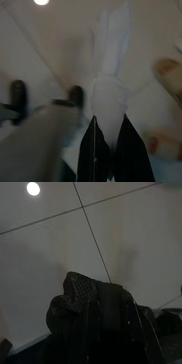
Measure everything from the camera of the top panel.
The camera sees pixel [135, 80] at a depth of 67.6 centimetres.
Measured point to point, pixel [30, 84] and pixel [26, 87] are 2.3 centimetres apart.
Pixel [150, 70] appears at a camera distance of 67.8 centimetres.
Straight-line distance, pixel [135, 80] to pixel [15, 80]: 53.8 centimetres.
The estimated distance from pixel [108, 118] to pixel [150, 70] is 66.0 centimetres.
